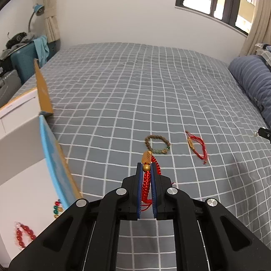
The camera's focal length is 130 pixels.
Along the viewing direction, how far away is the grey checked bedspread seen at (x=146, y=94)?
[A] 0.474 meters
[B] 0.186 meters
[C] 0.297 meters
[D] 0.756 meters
A
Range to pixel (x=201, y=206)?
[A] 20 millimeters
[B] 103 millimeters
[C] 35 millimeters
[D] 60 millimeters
D
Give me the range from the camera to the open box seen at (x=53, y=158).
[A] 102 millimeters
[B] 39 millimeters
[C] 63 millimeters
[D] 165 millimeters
D
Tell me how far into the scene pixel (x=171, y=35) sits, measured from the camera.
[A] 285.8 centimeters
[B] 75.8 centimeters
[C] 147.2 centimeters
B
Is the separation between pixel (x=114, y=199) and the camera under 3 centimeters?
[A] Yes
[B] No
B
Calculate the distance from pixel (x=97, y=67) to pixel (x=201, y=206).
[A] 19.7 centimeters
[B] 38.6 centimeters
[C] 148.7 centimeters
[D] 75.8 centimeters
D
